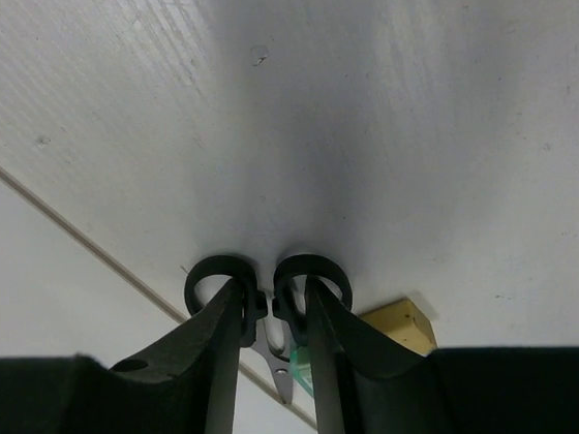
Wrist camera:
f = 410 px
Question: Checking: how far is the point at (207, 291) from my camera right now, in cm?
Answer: The camera is 14.3 centimeters from the point at (207, 291).

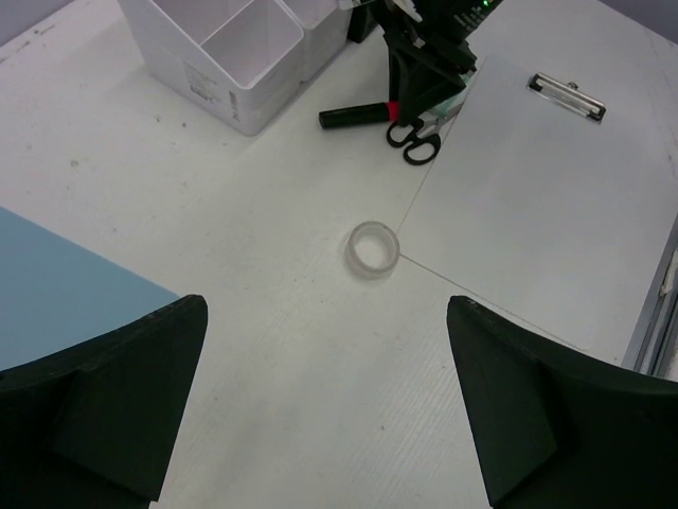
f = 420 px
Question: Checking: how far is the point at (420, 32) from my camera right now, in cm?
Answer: The camera is 33.8 centimeters from the point at (420, 32).

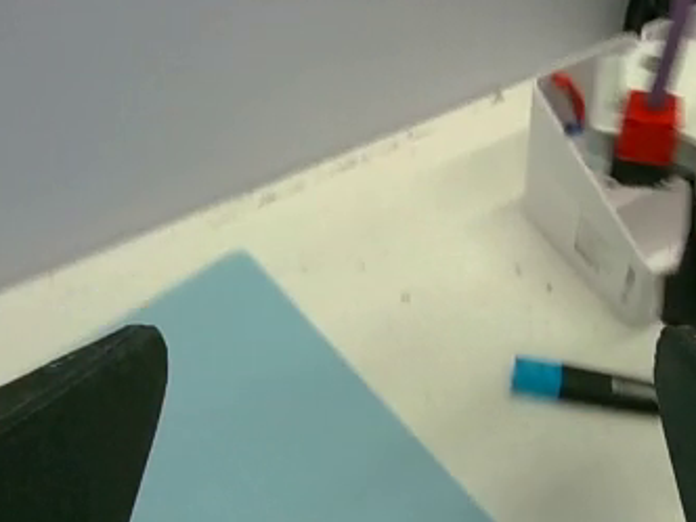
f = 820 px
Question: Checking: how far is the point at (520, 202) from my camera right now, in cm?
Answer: The camera is 66.3 centimeters from the point at (520, 202).

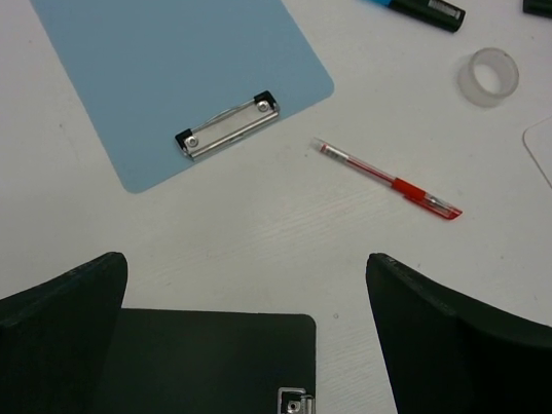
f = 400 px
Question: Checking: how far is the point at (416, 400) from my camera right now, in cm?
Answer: The camera is 10.4 centimeters from the point at (416, 400).

